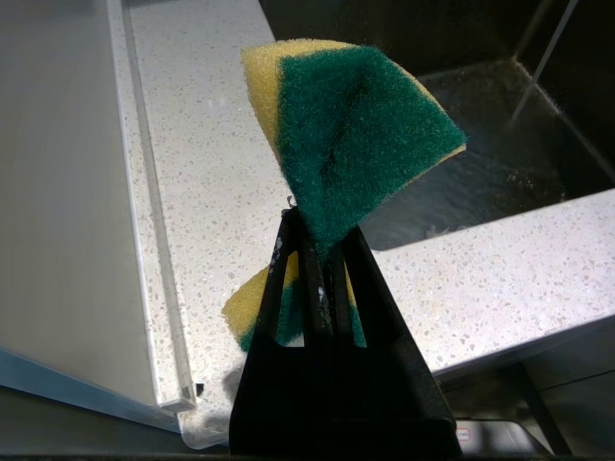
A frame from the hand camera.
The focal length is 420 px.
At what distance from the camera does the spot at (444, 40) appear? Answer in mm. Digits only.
763
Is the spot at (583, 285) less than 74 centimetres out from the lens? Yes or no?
yes
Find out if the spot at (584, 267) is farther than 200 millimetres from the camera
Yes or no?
yes
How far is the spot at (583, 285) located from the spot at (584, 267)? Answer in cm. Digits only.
1.7
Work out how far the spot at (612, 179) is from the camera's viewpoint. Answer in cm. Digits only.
66.8
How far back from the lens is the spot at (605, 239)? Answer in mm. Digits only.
386
